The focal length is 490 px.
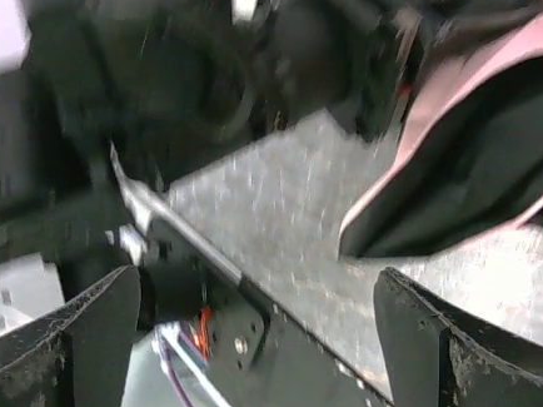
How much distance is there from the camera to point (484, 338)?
0.297 ft

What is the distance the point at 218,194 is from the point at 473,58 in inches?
11.02

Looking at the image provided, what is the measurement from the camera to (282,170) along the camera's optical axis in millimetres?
406

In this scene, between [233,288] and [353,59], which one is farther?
[233,288]

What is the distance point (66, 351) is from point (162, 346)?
452mm

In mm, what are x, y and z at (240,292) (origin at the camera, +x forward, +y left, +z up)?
(430, 27, -79)

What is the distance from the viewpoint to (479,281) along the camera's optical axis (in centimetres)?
29.0

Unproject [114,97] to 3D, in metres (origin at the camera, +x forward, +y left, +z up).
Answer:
(0.178, 0.057, 0.038)

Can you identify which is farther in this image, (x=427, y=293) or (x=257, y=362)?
(x=257, y=362)

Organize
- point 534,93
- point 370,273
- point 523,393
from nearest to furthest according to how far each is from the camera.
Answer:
point 523,393
point 534,93
point 370,273

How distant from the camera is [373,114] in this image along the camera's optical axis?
244 millimetres

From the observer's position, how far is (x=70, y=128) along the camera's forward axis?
18.2 cm

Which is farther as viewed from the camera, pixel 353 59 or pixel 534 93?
pixel 353 59

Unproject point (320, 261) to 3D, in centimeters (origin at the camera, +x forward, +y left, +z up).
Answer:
(37.6, -3.8, -4.4)

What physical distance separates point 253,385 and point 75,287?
174 mm

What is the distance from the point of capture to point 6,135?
0.190 metres

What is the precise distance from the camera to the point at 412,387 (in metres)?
0.113

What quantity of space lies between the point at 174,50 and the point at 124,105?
0.034m

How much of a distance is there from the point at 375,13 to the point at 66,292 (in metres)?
0.276

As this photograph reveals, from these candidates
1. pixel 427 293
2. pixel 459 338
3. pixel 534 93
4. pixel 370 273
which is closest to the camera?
pixel 459 338

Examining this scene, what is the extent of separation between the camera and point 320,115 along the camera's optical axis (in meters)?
0.378

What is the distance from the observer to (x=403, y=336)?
121mm

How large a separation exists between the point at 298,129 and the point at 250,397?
0.766 feet
